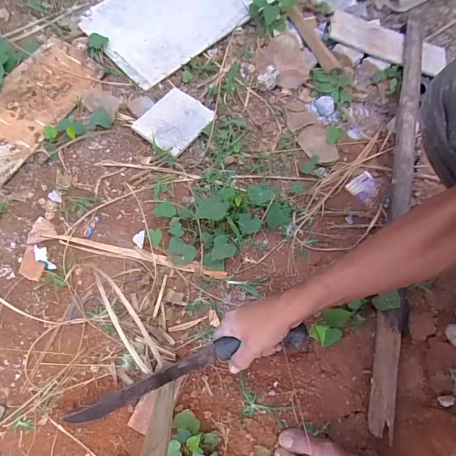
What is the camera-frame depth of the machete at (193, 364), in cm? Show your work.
Edge pixels: (61, 419), (306, 331)
Real size across the line of sight ~ 39.0 cm
Size in pixels = sqrt((306 - 61)**2 + (419 - 331)**2) = 260 px
Focal length ~ 340 px
Distance from the camera = focal length * real size / size in pixels = 340 * 39.0 / 260 = 51.0 cm
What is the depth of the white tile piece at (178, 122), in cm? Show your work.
Edge pixels: (195, 98), (150, 144)
Real size across the line of sight ~ 13.9 cm
Size in pixels = sqrt((195 - 150)**2 + (144 - 98)**2) = 64 px
Distance from the camera = focal length * real size / size in pixels = 340 * 13.9 / 64 = 73.8 cm
